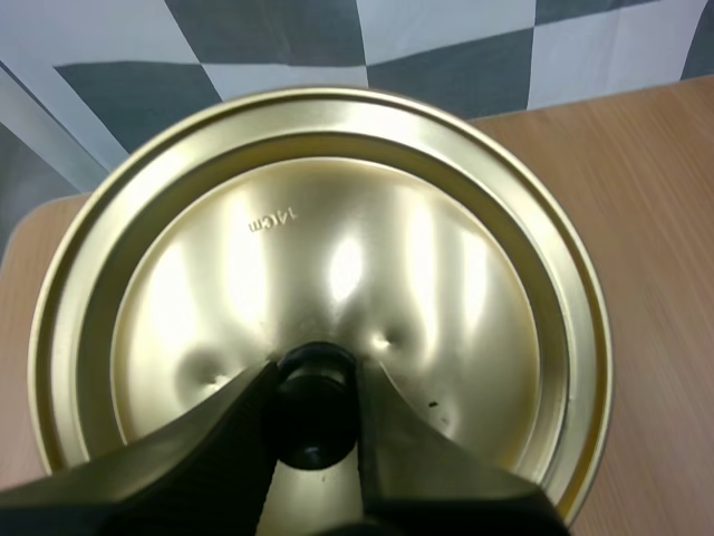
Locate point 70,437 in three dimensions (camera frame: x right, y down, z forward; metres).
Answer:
(-0.099, 0.057, 0.144)

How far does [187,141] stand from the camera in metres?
0.15

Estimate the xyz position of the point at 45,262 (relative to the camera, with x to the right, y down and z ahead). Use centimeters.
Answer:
(-31.6, -0.4, 42.4)

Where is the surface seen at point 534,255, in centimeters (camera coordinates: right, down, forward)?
(5.8, -0.4, 14.8)

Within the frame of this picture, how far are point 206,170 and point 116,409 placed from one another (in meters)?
0.09

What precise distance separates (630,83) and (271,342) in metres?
0.47

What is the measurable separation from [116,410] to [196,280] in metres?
0.05

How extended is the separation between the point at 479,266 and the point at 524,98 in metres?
0.35

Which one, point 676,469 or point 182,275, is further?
point 676,469

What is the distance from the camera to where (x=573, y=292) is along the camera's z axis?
145 millimetres

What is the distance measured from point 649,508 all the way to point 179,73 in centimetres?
51.9

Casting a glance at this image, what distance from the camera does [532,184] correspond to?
146 millimetres

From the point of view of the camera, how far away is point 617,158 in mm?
402

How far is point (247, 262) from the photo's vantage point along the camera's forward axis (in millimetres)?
153

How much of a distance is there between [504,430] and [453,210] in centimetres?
7.8

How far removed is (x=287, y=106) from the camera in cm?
15.0

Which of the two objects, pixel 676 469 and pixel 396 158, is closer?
pixel 396 158

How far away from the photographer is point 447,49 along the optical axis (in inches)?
15.40

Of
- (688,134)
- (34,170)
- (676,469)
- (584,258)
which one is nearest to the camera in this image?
(584,258)

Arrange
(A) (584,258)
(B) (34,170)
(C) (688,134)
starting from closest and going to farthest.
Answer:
(A) (584,258) → (C) (688,134) → (B) (34,170)

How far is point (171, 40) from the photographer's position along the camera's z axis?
38.2 centimetres

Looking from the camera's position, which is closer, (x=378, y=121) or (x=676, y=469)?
(x=378, y=121)

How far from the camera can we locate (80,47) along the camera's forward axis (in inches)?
15.72
